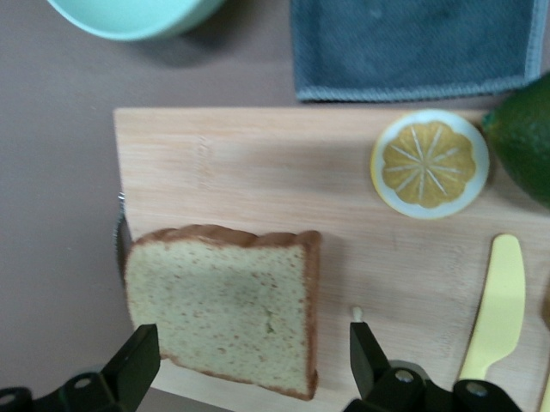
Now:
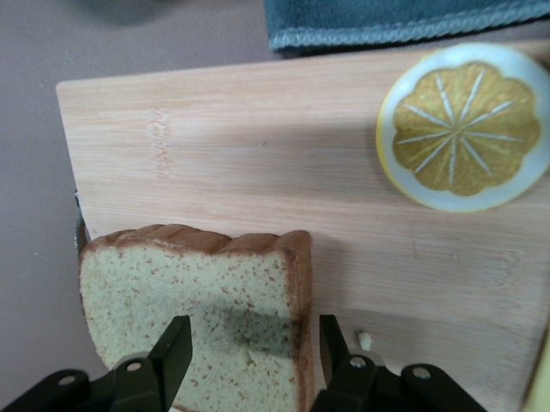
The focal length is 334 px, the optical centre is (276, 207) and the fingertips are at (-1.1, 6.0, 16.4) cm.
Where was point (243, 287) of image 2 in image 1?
[269, 272]
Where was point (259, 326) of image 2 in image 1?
[279, 301]
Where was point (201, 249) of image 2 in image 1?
[237, 243]
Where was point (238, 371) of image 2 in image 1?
[260, 338]
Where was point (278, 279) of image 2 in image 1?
[297, 265]
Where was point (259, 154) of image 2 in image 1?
[283, 173]
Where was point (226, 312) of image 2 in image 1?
[254, 292]
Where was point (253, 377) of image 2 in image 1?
[271, 342]
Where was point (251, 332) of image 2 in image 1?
[273, 307]
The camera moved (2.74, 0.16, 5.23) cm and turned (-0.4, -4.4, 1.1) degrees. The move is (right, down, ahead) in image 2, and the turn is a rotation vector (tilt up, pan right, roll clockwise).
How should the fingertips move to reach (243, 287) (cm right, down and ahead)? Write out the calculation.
Match in image 1: (269, 272)
Lens distortion: small
Without the rotation = (269, 272) rotated by (0.4, 4.4, -1.1) degrees = (296, 270)
Disparity in x = 296 - 243 = 53 px
Pixels from centre = 296 - 276 = 20 px
Depth = (focal length × move right - pixels from centre × move ahead) / disparity = (334 × 2.74 - 20 × 5.23) / 53 = (915.16 - 104.6) / 53 = 810.56 / 53 = 15.3 cm
Right of the camera = (x - centre x) × depth / focal length = (243 - 276) × 15.3 / 334 = -1.5 cm
Down from the camera = (y - centre y) × depth / focal length = (287 - 207) × 15.3 / 334 = 3.7 cm
From the fingertips = (right, down, depth) - fingertips = (-1.5, 3.7, 15.3) - (-1.1, 6.0, 16.4) = (-0.4, -2.3, -1.1) cm
If I closed now, would that point be between the fingertips? no
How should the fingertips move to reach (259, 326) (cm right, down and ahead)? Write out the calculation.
Match in image 1: (279, 301)
Lens distortion: small
Without the rotation = (279, 301) rotated by (0.4, 4.4, -1.1) degrees = (306, 299)
Disparity in x = 306 - 259 = 47 px
Pixels from centre = 306 - 276 = 30 px
Depth = (focal length × move right - pixels from centre × move ahead) / disparity = (334 × 2.74 - 30 × 5.23) / 47 = (915.16 - 156.9) / 47 = 758.26 / 47 = 16.1 cm
Right of the camera = (x - centre x) × depth / focal length = (259 - 276) × 16.1 / 334 = -0.8 cm
Down from the camera = (y - centre y) × depth / focal length = (326 - 207) × 16.1 / 334 = 5.7 cm
From the fingertips = (right, down, depth) - fingertips = (-0.8, 5.7, 16.1) - (-1.1, 6.0, 16.4) = (0.3, -0.3, -0.3) cm
If I closed now, would that point be between the fingertips? yes
